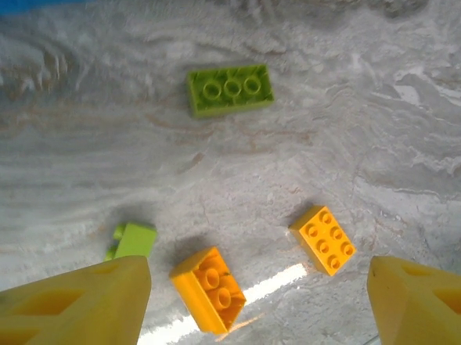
Input: Panning which way, right or left, would be sensible if you want the orange lego at pixel 317,231 centred in the shot?
Output: right
Input: For a person standing where the camera is and facing the same way, which hand, left or right, is nearer to the orange lego at pixel 317,231?
Output: right
